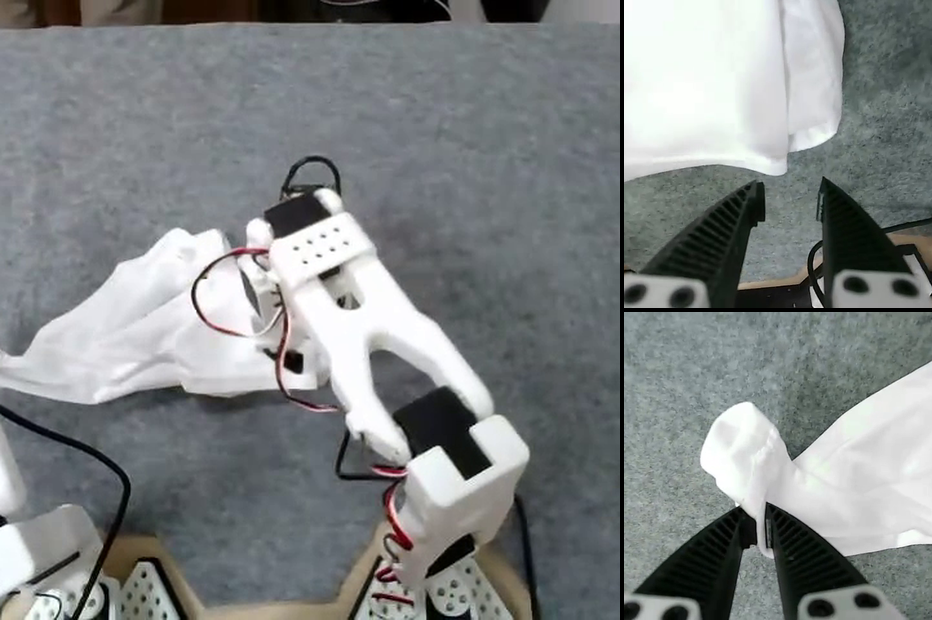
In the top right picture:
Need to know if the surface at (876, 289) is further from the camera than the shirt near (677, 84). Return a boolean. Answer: false
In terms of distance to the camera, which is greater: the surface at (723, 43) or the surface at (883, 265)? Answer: the surface at (723, 43)
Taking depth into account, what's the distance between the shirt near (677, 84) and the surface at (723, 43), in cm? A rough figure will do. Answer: 3 cm
